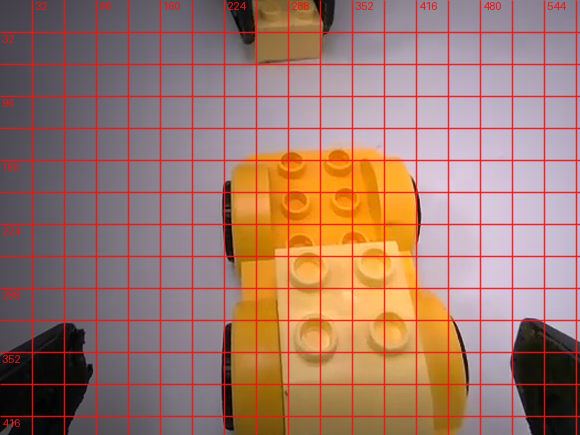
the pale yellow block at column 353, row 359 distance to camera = 4 inches
